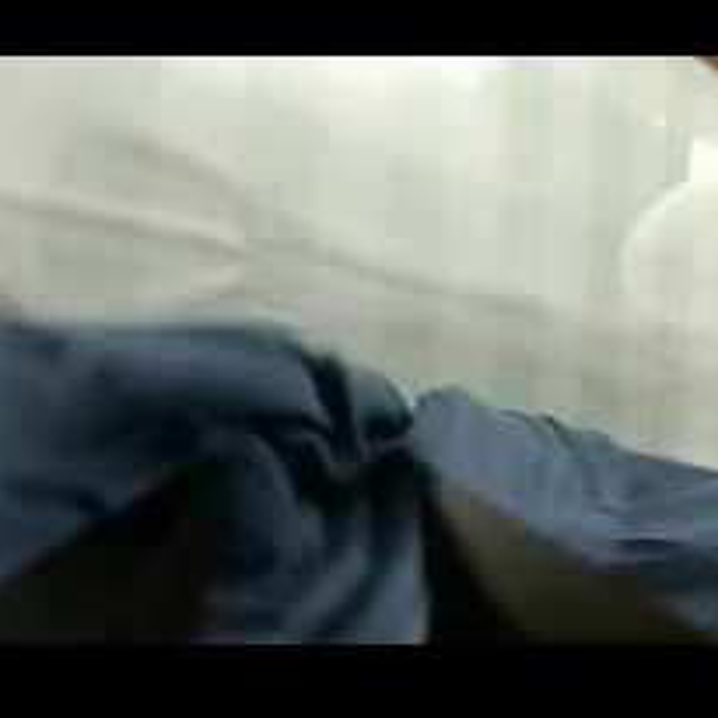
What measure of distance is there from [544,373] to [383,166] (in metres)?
0.15

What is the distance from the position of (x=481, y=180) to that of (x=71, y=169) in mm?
217

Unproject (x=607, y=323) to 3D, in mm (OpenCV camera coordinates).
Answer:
(146, -21, 501)

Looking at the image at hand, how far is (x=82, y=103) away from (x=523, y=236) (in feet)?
0.80

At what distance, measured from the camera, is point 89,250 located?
0.30m

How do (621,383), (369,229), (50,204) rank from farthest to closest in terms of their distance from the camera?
(621,383) > (369,229) > (50,204)

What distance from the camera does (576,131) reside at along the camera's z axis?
487mm

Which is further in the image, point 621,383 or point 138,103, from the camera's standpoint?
point 621,383

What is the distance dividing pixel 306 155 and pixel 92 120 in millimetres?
96

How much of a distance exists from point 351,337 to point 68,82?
0.16m

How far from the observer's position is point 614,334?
0.51 m

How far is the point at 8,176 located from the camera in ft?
0.93

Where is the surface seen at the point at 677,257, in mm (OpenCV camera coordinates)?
(206, -66, 552)

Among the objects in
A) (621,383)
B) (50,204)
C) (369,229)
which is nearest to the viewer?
(50,204)

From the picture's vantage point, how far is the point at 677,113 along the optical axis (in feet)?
1.83

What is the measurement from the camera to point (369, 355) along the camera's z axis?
0.38 m

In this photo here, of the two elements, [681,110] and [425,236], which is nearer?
[425,236]

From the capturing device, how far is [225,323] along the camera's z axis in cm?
33.4

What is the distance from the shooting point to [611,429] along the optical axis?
50.1cm

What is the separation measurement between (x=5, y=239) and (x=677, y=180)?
0.43 m

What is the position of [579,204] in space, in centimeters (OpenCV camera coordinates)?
(12.6, -8.8, 48.7)

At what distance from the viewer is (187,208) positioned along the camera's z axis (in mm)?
326
